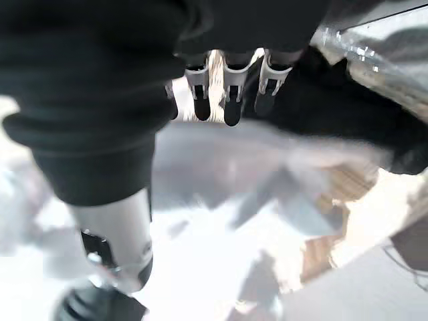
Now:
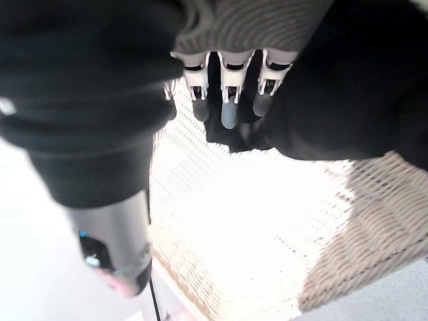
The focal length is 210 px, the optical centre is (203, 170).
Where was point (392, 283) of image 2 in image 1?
[388, 274]
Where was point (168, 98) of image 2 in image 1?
on the gripper
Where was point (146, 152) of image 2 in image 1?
on the gripper
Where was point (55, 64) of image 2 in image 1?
on the gripper
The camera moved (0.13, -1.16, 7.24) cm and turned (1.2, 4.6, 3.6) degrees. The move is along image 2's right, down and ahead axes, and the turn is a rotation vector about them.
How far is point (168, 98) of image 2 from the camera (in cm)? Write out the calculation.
Match in image 1: it moves with the camera, so can't triangulate
Depth by eye ≈ 7.2 cm
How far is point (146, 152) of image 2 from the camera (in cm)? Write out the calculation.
Match in image 1: it moves with the camera, so can't triangulate
Depth by eye ≈ 7.2 cm
